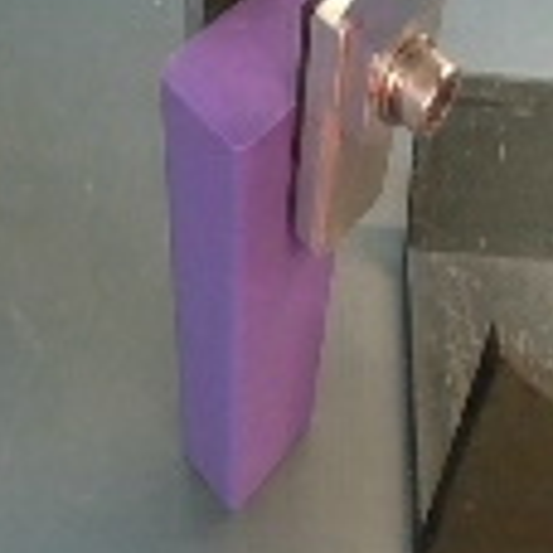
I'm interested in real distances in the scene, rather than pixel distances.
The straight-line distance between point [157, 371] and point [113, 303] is 2.3 cm.
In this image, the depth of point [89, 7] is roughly 29.8 cm.
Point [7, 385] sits 21.3 cm from the camera.
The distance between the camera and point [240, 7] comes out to 14.3 cm.
